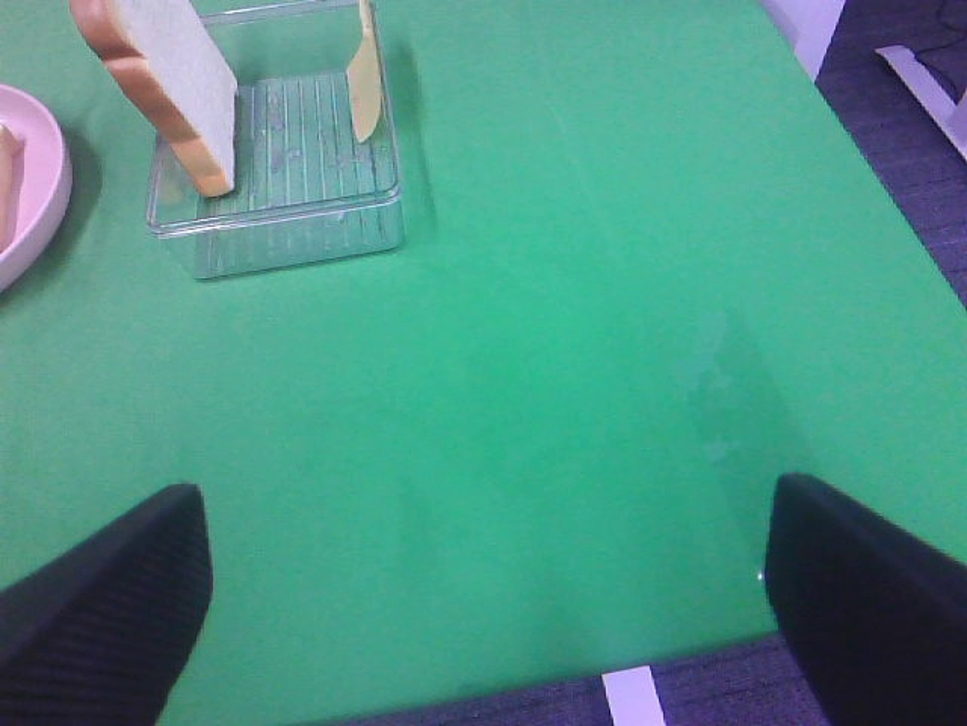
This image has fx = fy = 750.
Operator: gap between jaw tips and the bread slice at pixel column 153, row 44 in mm? Answer in JSON.
Robot: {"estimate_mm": 367}
